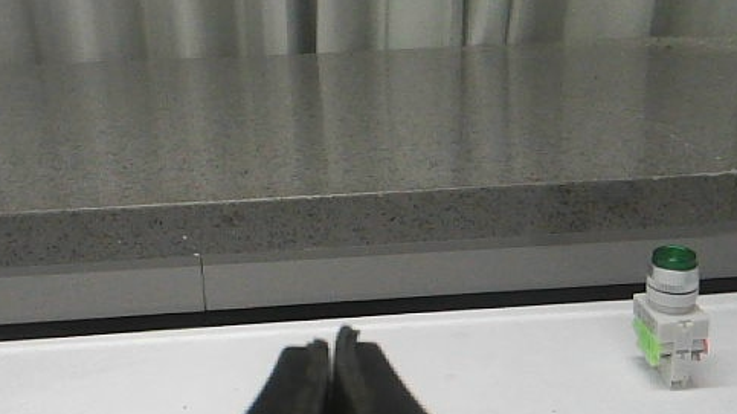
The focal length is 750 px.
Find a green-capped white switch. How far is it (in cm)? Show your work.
Position in the image: (672, 318)
Opposite edges: (671, 245), (671, 387)
Span in the image = 387 - 245 = 142 px
Actual span: about 8.4 cm
Depth = focal length * actual span / span in the image = 750 * 8.4 / 142 = 44.4 cm
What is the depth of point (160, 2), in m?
1.066
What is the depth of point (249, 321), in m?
0.567
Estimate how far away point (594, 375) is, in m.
0.463
